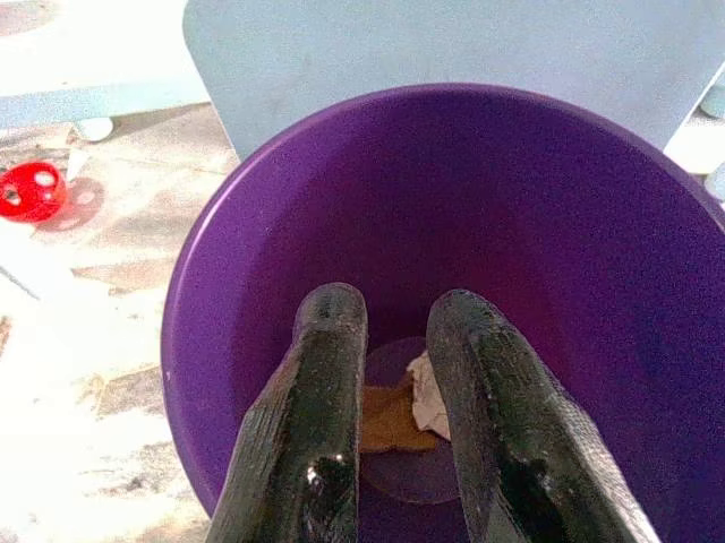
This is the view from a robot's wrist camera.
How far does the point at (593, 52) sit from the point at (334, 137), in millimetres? About 182 millimetres
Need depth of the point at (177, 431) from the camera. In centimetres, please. About 17.9 centimetres
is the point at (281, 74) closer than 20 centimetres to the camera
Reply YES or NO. NO
